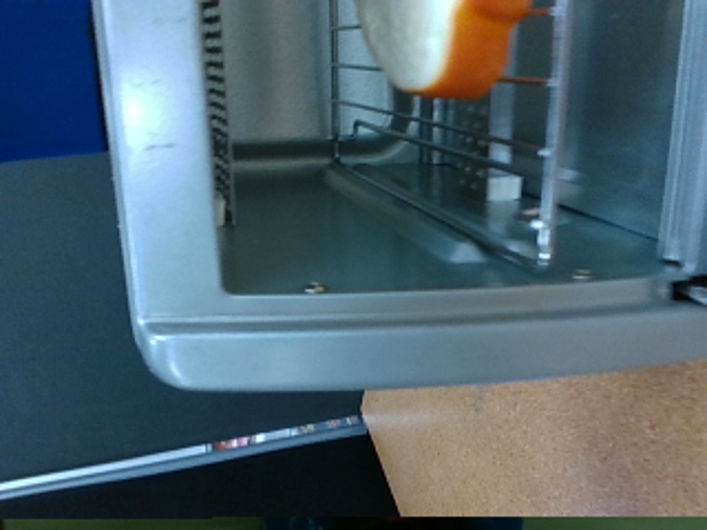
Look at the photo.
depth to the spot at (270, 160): 37.9 cm
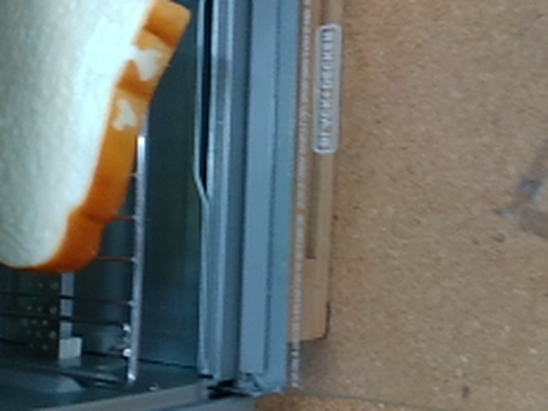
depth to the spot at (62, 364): 36.5 cm
